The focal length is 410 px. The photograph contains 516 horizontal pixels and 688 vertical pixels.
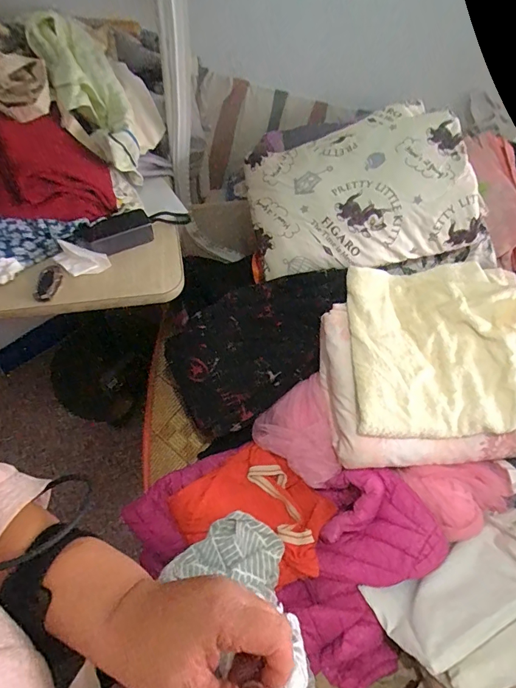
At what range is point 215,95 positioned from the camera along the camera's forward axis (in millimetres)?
1081

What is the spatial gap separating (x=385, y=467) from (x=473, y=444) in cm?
17.0

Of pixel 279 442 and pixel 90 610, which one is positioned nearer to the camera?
pixel 90 610

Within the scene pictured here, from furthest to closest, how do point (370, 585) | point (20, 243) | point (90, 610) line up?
point (20, 243), point (370, 585), point (90, 610)

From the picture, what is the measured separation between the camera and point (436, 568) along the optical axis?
695 millimetres

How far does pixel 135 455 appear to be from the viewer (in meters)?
1.288

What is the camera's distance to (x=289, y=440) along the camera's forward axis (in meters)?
0.805

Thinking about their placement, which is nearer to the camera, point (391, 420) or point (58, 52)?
point (391, 420)

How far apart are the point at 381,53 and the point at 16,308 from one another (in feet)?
3.701

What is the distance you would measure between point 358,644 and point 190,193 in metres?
1.007

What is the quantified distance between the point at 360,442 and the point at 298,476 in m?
0.154

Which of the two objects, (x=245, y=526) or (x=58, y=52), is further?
(x=58, y=52)

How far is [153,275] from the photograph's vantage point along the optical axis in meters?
0.799

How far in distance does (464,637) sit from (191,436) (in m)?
0.601

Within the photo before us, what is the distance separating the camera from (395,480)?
72.9cm

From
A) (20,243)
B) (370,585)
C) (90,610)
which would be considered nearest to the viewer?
(90,610)

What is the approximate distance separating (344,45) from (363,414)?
993 millimetres

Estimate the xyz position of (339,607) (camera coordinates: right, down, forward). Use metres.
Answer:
(0.138, 0.445, 0.686)

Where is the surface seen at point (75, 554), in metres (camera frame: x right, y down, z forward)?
(-0.124, 0.143, 0.277)

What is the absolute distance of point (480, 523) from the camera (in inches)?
28.09

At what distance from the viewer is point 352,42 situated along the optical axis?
1.083 meters

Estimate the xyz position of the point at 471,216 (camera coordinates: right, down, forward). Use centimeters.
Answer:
(41.2, -24.7, 78.6)

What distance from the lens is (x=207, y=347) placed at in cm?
82.2
